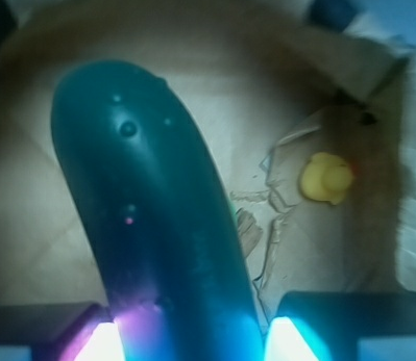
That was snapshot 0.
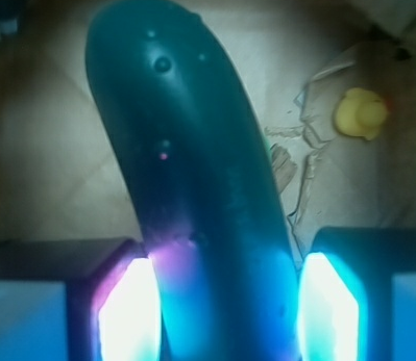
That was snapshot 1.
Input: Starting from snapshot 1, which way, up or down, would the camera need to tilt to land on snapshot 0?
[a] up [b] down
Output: [a]
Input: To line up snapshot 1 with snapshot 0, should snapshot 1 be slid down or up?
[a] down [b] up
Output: [a]
